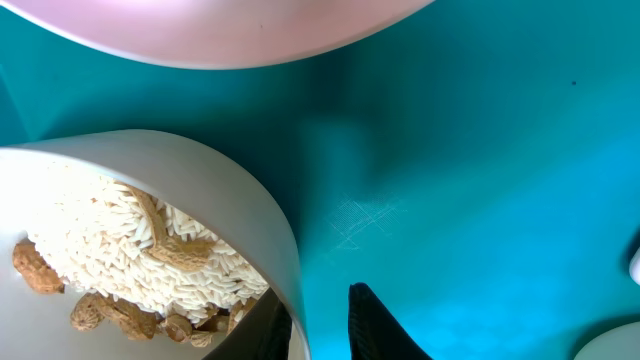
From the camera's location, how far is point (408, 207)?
0.115 meters

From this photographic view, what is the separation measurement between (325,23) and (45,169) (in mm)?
92

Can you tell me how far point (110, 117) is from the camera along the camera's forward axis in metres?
0.110

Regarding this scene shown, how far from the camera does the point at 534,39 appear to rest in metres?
0.086

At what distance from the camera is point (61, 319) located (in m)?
0.122

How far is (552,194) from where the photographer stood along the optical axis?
0.106 meters

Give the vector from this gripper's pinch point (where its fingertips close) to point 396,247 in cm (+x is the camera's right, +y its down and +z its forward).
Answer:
(3.0, -0.8, 2.8)

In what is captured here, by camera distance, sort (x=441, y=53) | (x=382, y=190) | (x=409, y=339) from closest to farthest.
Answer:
(x=409, y=339), (x=441, y=53), (x=382, y=190)

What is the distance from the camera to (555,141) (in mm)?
98

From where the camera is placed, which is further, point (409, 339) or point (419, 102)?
point (419, 102)

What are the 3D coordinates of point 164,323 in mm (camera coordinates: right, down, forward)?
(-60, 55, 123)

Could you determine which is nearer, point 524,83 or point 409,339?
point 409,339

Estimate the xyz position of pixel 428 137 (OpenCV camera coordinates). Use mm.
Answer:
(34, -14, 102)

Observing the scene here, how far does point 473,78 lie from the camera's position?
0.303ft

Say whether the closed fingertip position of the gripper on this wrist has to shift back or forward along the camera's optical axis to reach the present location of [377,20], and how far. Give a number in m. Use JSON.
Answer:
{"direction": "back", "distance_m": 0.024}

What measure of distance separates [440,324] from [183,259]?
10.9 centimetres

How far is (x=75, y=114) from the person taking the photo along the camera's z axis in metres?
0.111

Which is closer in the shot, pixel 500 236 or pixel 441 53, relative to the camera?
pixel 441 53

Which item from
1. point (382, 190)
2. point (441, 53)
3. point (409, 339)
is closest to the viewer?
point (409, 339)

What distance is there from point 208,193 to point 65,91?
0.072m

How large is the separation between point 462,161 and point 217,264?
87 millimetres

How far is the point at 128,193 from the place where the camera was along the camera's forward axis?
9.9 cm

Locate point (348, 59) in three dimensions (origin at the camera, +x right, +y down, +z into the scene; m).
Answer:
(0.008, -0.035, 0.094)

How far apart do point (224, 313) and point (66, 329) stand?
60mm

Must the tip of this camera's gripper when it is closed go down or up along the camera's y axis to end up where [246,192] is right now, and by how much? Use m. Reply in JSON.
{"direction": "up", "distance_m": 0.030}

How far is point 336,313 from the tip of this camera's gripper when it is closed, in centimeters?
5.5

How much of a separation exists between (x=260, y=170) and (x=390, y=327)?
0.068 meters
